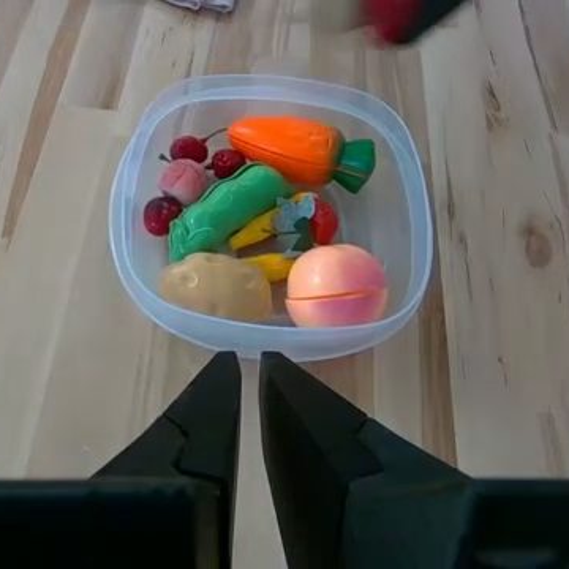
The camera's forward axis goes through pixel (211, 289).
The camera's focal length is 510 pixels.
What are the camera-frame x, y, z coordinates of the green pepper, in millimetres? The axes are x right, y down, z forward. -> (12, -47, 293)
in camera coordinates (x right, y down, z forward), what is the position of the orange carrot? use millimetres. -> (47, -84, 305)
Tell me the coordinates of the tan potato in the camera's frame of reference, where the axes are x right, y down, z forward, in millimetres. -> (2, -3, 271)
